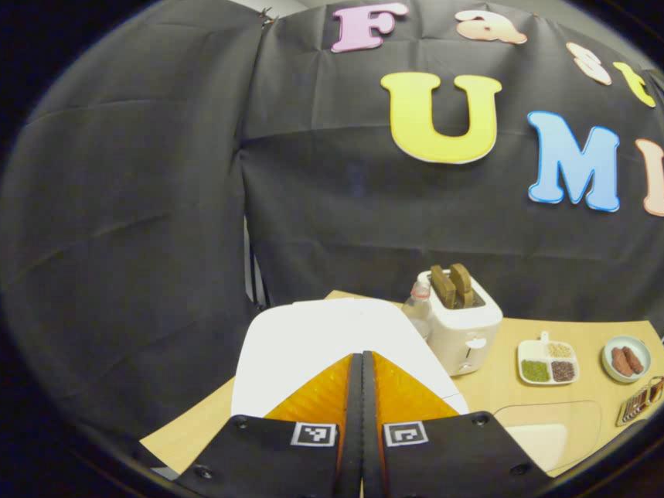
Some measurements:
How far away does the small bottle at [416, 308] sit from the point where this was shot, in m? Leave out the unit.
0.443
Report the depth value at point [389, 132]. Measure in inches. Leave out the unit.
24.8
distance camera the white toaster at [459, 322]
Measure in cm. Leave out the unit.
38.3
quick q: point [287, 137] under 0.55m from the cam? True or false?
false
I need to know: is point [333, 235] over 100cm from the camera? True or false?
false
